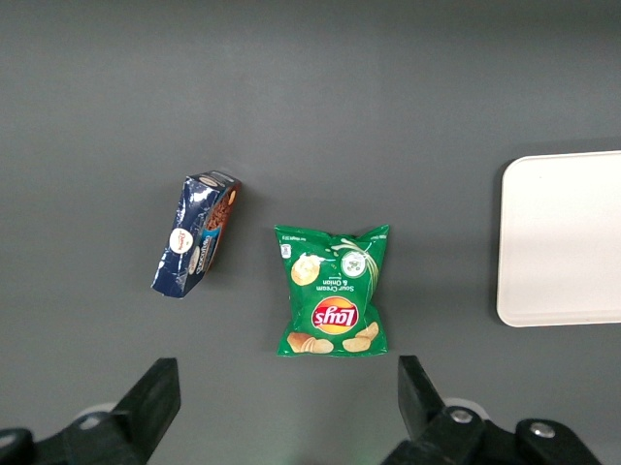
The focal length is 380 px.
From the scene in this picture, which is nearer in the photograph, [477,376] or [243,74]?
[243,74]

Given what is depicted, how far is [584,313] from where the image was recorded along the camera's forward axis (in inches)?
22.94

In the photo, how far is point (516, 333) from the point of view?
23.36 inches

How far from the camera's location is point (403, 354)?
603 millimetres

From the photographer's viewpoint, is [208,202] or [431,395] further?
[208,202]

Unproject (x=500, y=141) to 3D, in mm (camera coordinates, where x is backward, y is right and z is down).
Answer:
(-531, 265, -136)

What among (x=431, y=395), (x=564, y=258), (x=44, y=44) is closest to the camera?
(x=431, y=395)

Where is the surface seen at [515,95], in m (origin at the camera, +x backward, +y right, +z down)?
(-0.518, 0.281, -0.197)

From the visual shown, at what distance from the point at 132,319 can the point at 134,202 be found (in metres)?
0.185

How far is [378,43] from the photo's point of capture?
19.84 inches

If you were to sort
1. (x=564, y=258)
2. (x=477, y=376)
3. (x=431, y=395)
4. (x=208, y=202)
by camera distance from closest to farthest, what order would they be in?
(x=431, y=395), (x=208, y=202), (x=564, y=258), (x=477, y=376)

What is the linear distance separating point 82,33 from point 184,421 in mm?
609

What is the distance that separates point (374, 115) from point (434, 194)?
0.142m

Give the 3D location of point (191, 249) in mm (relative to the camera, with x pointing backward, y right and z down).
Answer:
(-454, -147, 14)

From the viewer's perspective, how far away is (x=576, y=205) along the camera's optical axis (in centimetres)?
54.7

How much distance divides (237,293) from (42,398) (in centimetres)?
37.8

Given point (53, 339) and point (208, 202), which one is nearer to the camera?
point (208, 202)

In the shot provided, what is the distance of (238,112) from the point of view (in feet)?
1.719

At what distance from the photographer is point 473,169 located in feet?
1.765

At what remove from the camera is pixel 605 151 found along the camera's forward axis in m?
0.531

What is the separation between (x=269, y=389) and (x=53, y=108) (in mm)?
528

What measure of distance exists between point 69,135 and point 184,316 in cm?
31.1

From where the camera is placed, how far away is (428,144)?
1.744 feet
